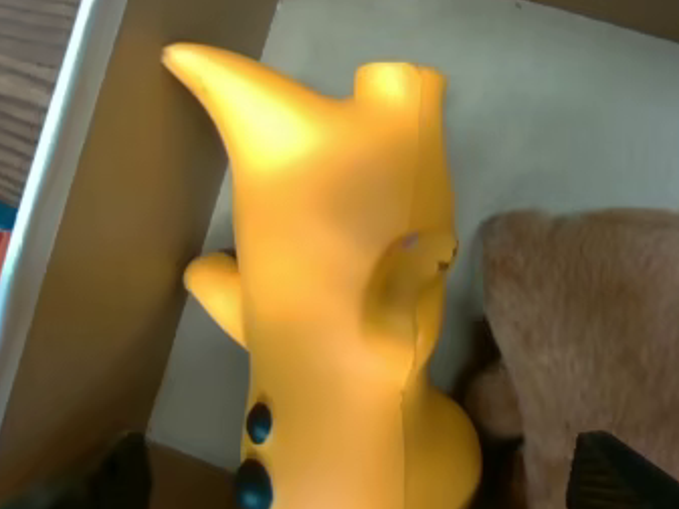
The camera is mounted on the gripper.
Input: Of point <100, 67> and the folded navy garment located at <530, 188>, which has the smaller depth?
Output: Not in this picture
Input: Is point <213, 342> less than 20 inches from the camera? (Y/N)
Output: Y
Input: Is a brown plush in the frame? (Y/N)
Output: Y
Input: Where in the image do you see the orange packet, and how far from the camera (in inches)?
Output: Not in frame
